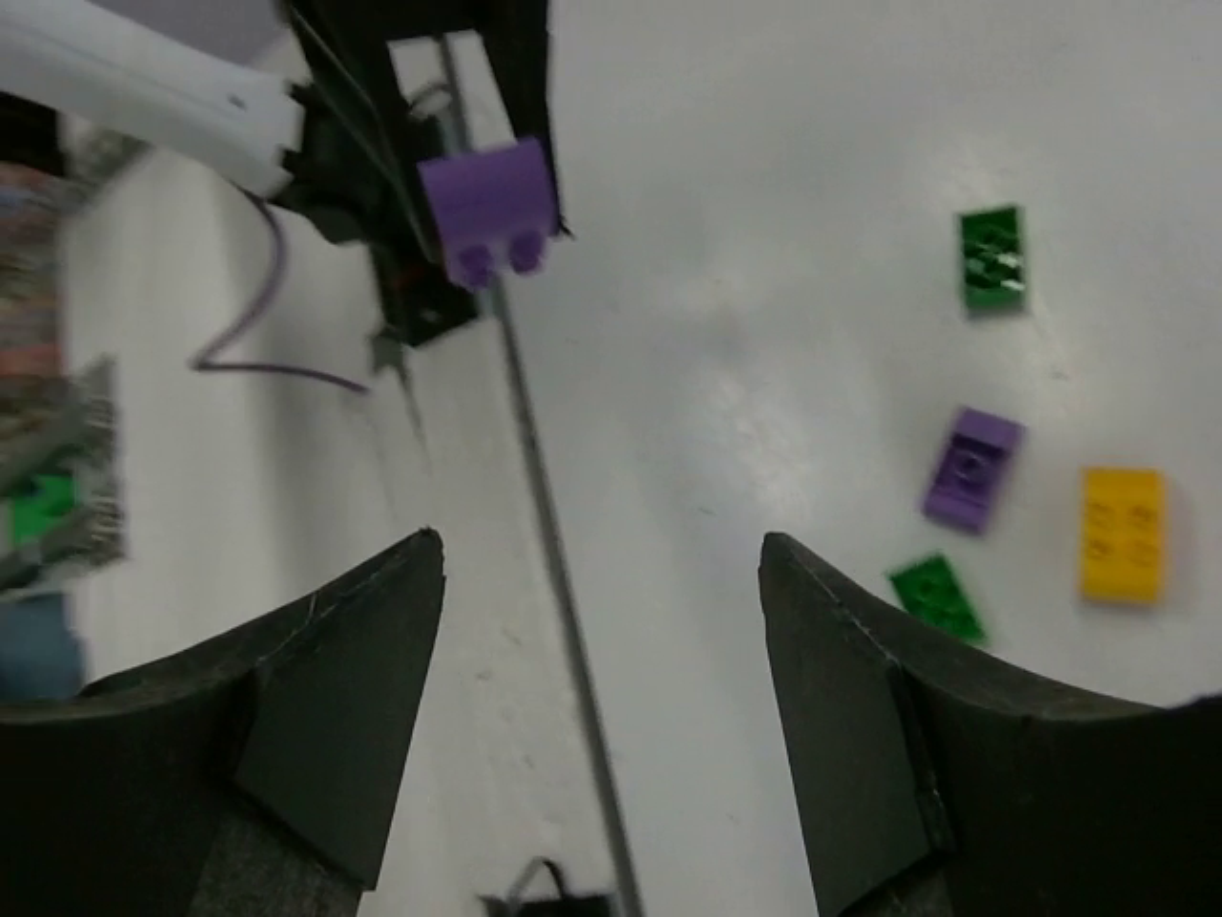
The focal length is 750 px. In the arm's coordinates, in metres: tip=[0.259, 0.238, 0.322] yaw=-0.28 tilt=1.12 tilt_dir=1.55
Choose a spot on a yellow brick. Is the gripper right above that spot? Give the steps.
Yellow brick: at (1121, 497)
Where the gripper would land: (878, 576)
Offset right in the image ~ 0.115 m
Offset up in the image ~ 0.034 m
Image right, in the arm's axes = (cos(yaw), sin(yaw)) = (cos(-0.28), sin(-0.28)) = (0.961, -0.276)
Image up, in the arm's axes = (-sin(yaw), cos(yaw)) = (0.276, 0.961)
Move = offset right * image right + offset up * image up = 0.115 * (0.961, -0.276) + 0.034 * (0.276, 0.961) = (0.120, 0.001) m
New position = tip + move = (0.259, 0.238) + (0.120, 0.001) = (0.379, 0.239) m
Length of the move = sqrt(0.120**2 + 0.001**2) = 0.120 m
Lined up (within 0.02 m)? 0.120 >= 0.02, so no
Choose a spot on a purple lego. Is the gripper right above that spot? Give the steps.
Purple lego: at (489, 199)
Where the gripper would land: (878, 576)
Offset right in the image ~ -0.044 m
Offset up in the image ~ 0.094 m
Image right, in the arm's axes = (cos(yaw), sin(yaw)) = (cos(-0.28), sin(-0.28)) = (0.961, -0.276)
Image up, in the arm's axes = (-sin(yaw), cos(yaw)) = (0.276, 0.961)
Move = offset right * image right + offset up * image up = -0.044 * (0.961, -0.276) + 0.094 * (0.276, 0.961) = (-0.016, 0.102) m
New position = tip + move = (0.259, 0.238) + (-0.016, 0.102) = (0.243, 0.340) m
Length of the move = sqrt((-0.016)**2 + 0.102**2) = 0.103 m
Lined up (within 0.02 m)? 0.103 >= 0.02, so no
